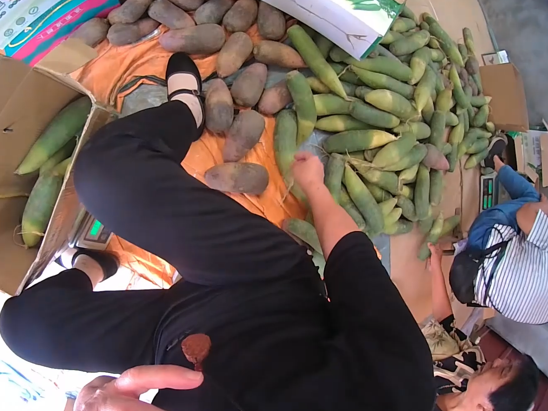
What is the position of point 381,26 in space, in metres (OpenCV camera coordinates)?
(0.268, -0.392, 0.436)

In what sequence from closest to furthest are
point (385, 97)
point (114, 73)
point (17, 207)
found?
point (17, 207), point (114, 73), point (385, 97)

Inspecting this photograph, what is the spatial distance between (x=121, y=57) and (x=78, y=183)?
49.5 centimetres

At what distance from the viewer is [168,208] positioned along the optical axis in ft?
0.91

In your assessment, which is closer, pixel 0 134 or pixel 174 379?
pixel 174 379

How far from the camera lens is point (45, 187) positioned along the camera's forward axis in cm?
30.8

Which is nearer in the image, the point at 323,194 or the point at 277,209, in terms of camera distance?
the point at 323,194

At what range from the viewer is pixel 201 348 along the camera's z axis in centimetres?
24.8

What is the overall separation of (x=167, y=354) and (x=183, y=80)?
586 mm

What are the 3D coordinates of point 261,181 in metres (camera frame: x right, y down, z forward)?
(-0.032, -0.060, 0.641)

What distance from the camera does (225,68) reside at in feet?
1.87

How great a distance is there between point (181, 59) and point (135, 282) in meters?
0.65

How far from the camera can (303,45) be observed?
22.71 inches

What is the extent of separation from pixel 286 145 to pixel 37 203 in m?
0.59

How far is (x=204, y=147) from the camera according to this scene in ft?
2.11

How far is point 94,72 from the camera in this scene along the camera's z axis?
48.4cm

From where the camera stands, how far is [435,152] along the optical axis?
746 millimetres

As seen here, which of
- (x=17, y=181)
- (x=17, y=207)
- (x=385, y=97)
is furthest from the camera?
(x=385, y=97)

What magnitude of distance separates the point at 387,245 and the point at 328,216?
62.2 centimetres

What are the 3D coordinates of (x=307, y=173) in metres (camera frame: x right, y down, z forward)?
(0.071, -0.066, 0.533)

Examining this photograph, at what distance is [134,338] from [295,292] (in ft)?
0.88

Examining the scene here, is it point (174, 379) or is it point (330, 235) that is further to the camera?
point (330, 235)

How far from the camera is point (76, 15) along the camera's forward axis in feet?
1.17
